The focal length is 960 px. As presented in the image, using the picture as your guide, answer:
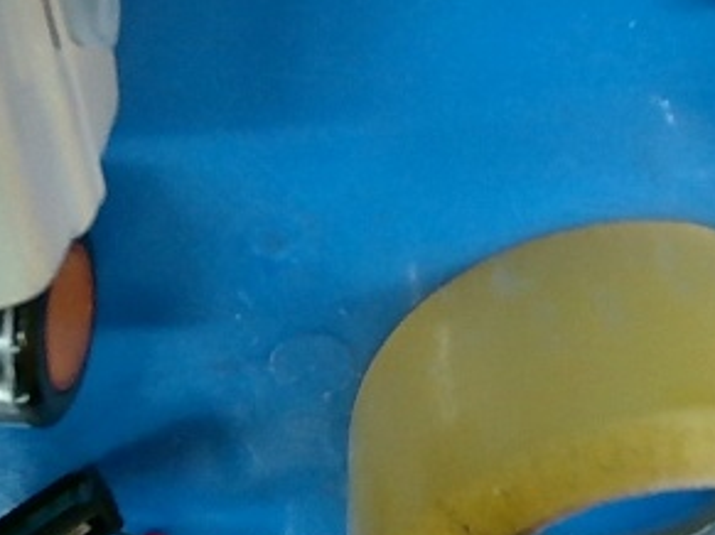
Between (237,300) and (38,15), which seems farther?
(237,300)

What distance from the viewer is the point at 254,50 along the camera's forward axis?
0.15 meters

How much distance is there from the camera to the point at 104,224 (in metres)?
0.17

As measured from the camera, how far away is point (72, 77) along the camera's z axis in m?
0.12

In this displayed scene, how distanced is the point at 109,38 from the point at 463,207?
6.4 centimetres

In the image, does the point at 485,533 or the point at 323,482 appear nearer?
the point at 485,533

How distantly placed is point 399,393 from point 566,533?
7.7 cm

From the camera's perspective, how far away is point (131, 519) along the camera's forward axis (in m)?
0.21

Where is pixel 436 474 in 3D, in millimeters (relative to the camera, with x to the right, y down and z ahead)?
(12, 31, 142)

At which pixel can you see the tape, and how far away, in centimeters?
(649, 460), 13.4 centimeters

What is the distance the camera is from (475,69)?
5.83 inches

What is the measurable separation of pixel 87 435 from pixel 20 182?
10.2 centimetres

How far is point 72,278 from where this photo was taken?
15.5cm

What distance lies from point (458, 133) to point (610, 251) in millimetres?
34

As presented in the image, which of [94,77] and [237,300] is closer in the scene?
[94,77]

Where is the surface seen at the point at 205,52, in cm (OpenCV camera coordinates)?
(-2.3, -3.2, 14.6)

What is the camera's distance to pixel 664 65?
5.80 inches

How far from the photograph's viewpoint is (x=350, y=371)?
0.612ft
